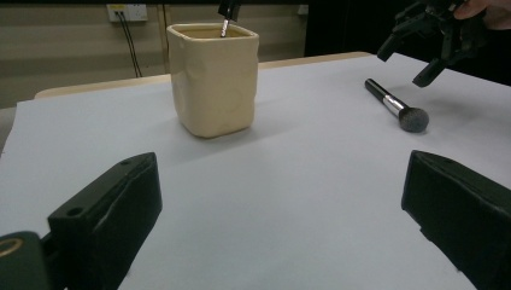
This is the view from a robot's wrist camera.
Give me the longest visible dimension of the cup near (213, 62).
(A) 1.2 inches
(B) 5.2 inches
(C) 0.6 inches
(D) 2.5 inches
=> (B) 5.2 inches
From this vantage point, how far off is the cup near (213, 62)?
(A) 2.4 inches
(B) 9.8 inches
(C) 3.8 inches
(D) 6.1 inches
=> (B) 9.8 inches
For a 2 inches opening, is the cup near (213, 62) narrow enough?
(A) No
(B) Yes
=> (A) No
